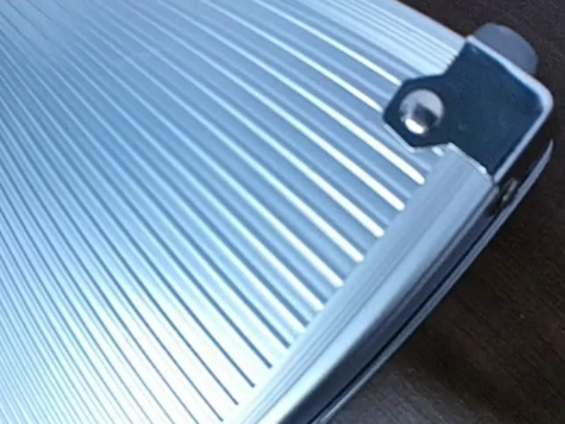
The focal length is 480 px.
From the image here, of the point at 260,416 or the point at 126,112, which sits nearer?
the point at 260,416

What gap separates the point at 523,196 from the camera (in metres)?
0.11

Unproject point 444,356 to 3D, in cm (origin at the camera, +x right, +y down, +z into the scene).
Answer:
(4.4, 3.8, 11.9)

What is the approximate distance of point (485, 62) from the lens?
0.215 feet

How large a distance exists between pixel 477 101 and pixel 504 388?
8.2 cm

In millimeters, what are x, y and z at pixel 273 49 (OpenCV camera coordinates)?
(-1, -28, 80)

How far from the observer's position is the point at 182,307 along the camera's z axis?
0.08 meters

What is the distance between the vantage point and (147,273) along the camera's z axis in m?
0.09

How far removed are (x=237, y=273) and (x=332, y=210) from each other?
19 millimetres

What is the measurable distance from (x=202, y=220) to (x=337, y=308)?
0.03 meters

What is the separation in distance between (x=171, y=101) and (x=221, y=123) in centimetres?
1.4

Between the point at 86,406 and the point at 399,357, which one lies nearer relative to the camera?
the point at 86,406

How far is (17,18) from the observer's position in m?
0.12

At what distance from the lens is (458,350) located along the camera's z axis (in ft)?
0.39

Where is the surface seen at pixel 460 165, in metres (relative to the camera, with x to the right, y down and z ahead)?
(0.025, -0.007, 0.064)

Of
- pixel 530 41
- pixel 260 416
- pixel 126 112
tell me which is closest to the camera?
pixel 260 416

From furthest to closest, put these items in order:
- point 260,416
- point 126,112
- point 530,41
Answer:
point 530,41
point 126,112
point 260,416

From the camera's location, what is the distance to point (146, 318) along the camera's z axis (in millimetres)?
85

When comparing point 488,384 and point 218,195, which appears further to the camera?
point 488,384

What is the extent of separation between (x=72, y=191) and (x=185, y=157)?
3.2cm

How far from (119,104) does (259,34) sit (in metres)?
0.03

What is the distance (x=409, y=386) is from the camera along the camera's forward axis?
0.400 feet

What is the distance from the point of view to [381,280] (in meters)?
0.07
